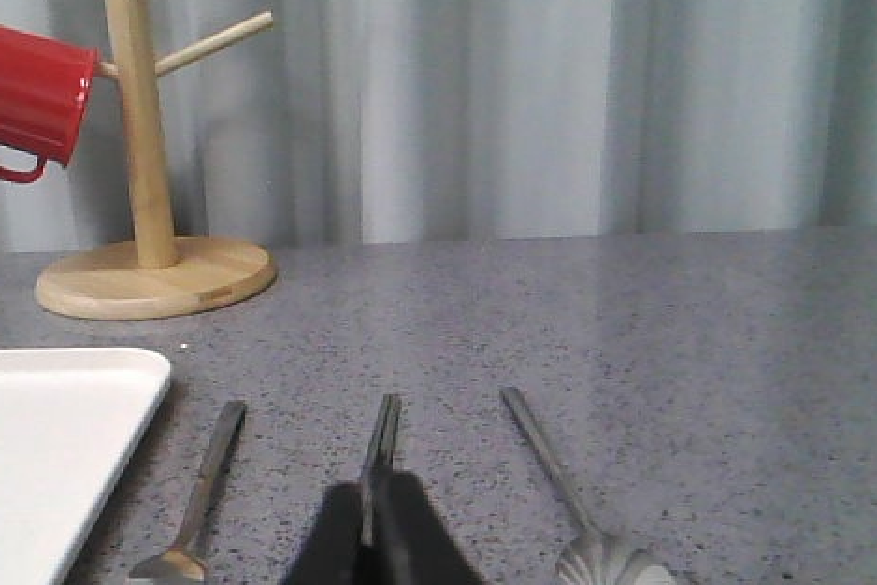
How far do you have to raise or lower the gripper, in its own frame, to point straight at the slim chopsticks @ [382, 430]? Down 12 cm
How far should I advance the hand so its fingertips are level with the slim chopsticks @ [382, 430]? Approx. 24 cm
